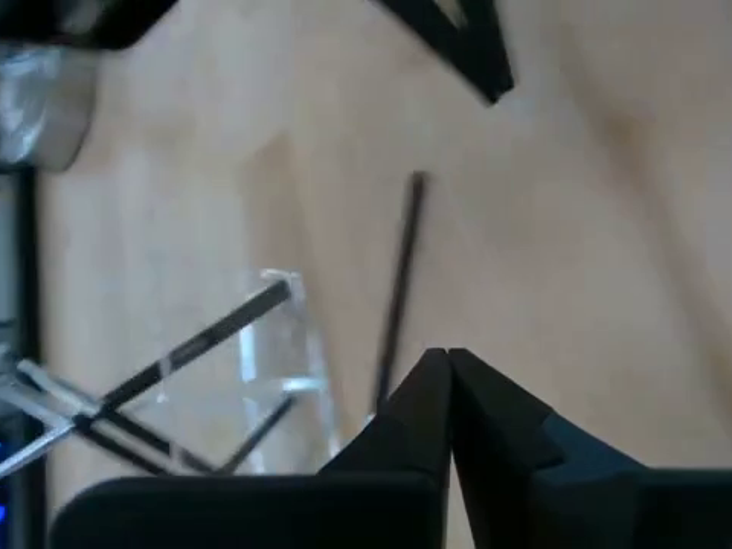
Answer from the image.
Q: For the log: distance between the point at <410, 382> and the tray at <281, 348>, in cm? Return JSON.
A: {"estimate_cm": 19.9}
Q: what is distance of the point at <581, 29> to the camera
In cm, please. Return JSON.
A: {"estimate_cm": 19.1}
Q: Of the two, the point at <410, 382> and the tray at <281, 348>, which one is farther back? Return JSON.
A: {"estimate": "tray at <281, 348>"}
